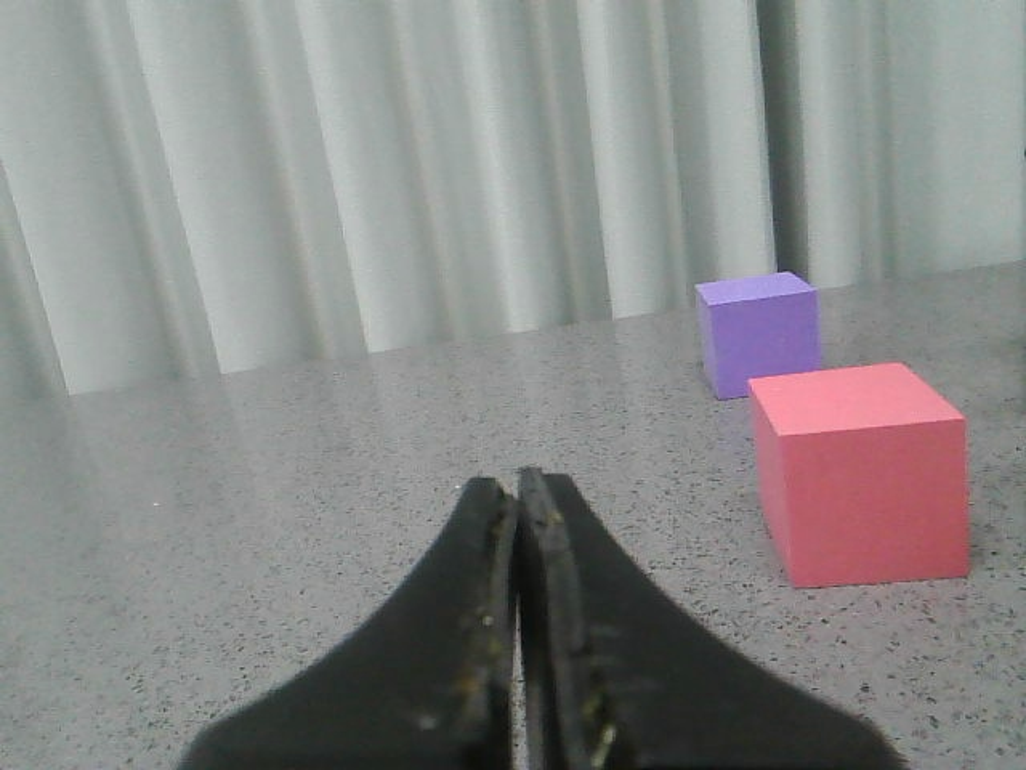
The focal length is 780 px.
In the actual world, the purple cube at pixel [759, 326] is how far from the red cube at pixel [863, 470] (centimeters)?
20 centimetres

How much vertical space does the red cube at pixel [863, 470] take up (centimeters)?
6 centimetres

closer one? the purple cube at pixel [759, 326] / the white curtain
The purple cube

